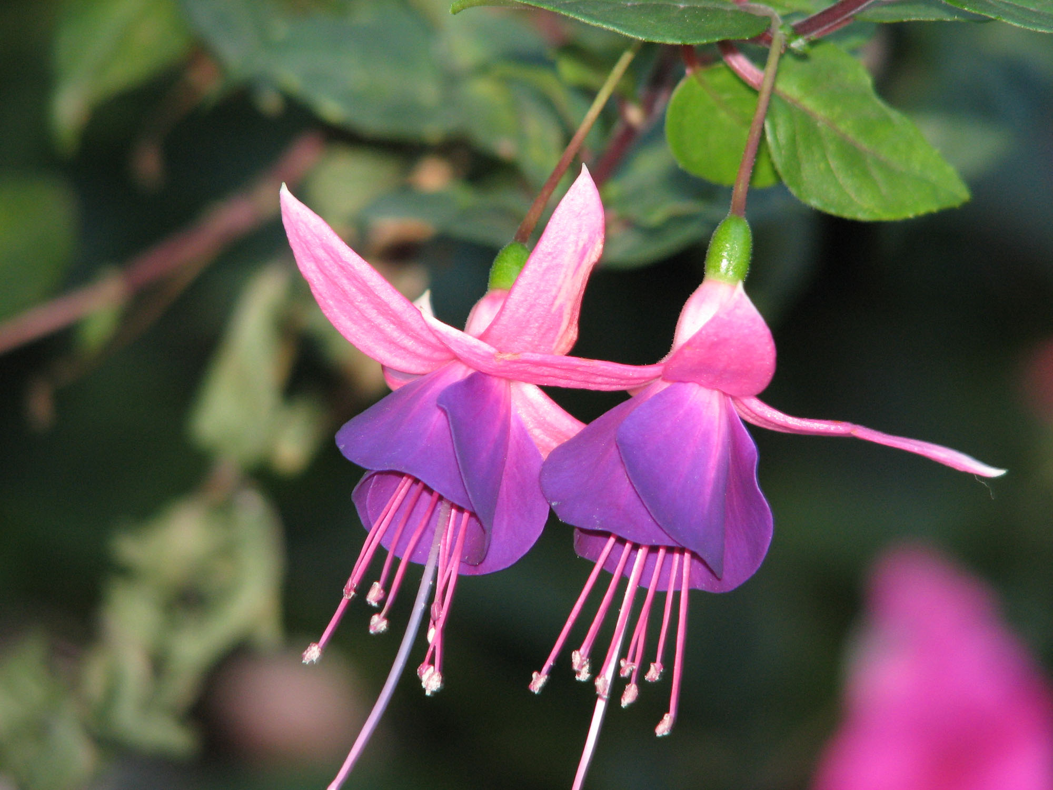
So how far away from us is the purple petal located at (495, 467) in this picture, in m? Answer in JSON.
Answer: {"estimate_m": 0.175}
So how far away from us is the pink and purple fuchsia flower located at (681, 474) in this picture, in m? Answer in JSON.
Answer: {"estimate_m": 0.170}
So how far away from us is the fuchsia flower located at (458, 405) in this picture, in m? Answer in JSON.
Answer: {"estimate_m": 0.172}
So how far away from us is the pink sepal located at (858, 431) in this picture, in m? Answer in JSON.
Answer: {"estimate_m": 0.167}
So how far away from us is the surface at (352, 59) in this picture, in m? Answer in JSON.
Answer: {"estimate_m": 0.256}
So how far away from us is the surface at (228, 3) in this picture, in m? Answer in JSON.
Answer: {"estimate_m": 0.260}
